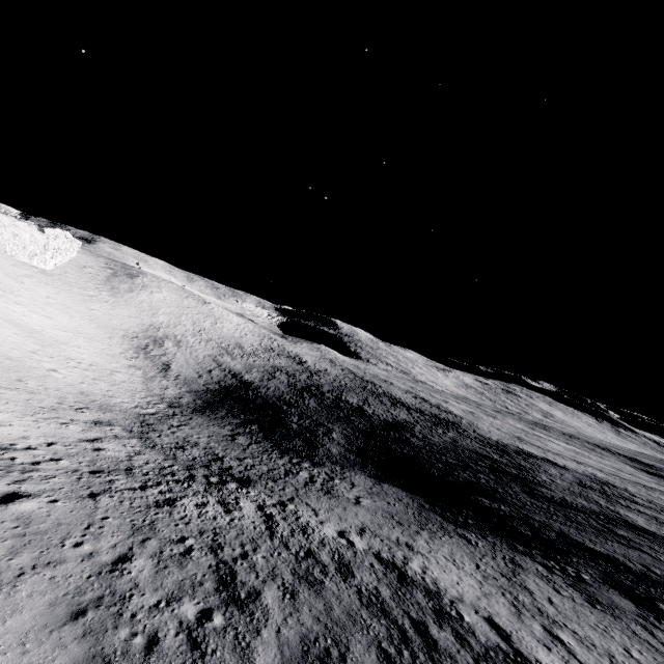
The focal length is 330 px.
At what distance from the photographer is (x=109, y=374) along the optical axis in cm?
4631

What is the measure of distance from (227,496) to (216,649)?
12.7m

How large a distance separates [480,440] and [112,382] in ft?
206

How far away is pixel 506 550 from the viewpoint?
2261 cm

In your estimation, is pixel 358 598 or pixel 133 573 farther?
pixel 358 598

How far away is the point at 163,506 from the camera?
16250mm

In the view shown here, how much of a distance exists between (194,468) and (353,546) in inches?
525

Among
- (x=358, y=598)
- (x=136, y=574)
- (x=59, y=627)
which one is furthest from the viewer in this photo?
(x=358, y=598)

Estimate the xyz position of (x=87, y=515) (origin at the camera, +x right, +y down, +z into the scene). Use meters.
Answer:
(-9.69, 7.26, 13.16)

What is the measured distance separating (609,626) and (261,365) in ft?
232

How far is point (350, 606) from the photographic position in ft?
40.1

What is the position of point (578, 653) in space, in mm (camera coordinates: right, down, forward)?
(9666, 12596, 13023)

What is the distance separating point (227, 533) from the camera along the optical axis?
15.4 metres

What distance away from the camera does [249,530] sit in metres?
16.4

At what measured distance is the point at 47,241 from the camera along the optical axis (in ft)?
201

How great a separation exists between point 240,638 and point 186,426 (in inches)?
1283

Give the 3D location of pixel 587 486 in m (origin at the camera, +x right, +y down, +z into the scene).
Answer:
(35.94, 21.65, 46.66)

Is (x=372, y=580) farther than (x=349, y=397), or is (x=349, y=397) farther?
(x=349, y=397)

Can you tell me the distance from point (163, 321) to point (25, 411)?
55.7 meters

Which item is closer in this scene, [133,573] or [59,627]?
[59,627]

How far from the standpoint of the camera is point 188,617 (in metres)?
9.40

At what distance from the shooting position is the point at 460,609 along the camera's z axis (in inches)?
555

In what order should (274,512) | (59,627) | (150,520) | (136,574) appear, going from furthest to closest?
(274,512) > (150,520) > (136,574) > (59,627)
